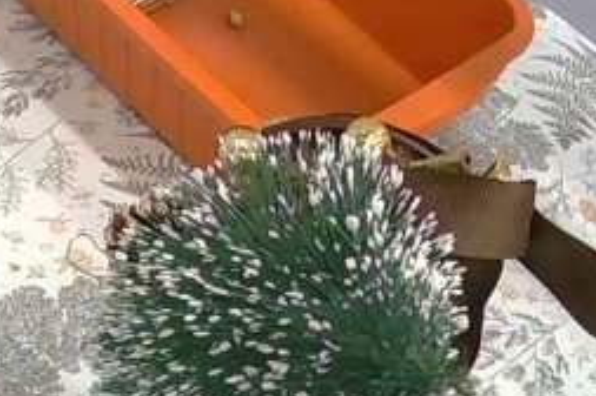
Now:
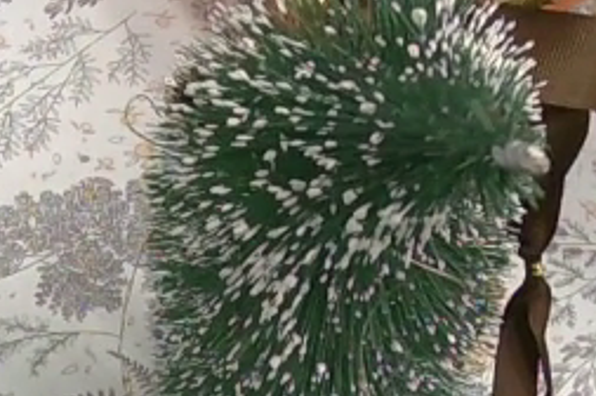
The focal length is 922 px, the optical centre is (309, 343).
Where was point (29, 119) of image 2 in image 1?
out of view
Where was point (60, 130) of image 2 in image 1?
out of view
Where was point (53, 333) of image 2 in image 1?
out of view
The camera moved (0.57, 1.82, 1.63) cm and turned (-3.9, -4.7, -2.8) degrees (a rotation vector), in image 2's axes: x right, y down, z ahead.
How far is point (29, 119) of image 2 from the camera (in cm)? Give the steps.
In image 1: out of view, so can't triangulate
Depth ≈ 55.1 cm
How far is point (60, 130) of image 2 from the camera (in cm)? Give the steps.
In image 1: out of view, so can't triangulate
Depth ≈ 55.2 cm
